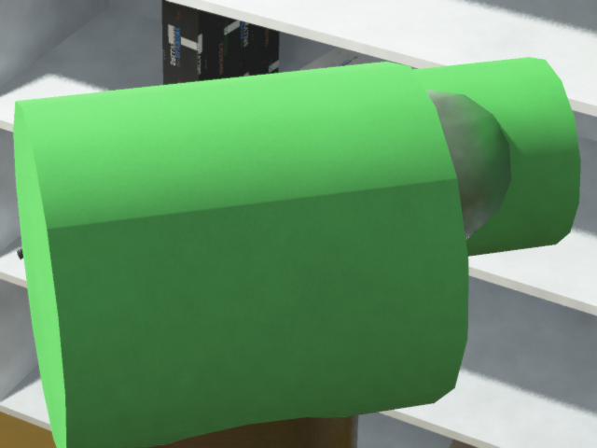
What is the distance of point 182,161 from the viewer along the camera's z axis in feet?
1.22

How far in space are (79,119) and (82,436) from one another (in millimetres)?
70

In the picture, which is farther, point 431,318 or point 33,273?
point 33,273

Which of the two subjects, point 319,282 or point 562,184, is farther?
point 562,184

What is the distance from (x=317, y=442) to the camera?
0.41 m

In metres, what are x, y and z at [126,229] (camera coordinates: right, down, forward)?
(-0.037, 0.001, 0.362)

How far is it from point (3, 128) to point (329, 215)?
1698 mm

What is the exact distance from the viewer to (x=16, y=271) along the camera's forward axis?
2.16 m

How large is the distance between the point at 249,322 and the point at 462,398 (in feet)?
5.37

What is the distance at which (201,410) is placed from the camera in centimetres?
38.1

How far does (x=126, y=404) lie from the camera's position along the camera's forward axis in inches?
14.67

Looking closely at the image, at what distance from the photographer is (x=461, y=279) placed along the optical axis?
380 millimetres

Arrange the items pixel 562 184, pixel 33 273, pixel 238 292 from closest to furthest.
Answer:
pixel 238 292 < pixel 33 273 < pixel 562 184

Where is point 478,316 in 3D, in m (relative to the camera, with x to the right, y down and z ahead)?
(0.223, 0.115, 2.112)

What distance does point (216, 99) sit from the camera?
0.39m

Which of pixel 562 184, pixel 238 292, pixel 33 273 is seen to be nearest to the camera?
pixel 238 292

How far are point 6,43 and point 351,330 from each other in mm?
1748

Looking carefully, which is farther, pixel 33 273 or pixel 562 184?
pixel 562 184

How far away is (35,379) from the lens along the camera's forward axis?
7.695ft

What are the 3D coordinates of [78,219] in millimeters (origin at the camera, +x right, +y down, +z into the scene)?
(-47, -1, 361)

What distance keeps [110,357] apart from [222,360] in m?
0.03

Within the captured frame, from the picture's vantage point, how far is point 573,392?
199.7 cm

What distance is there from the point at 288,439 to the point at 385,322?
0.04 m
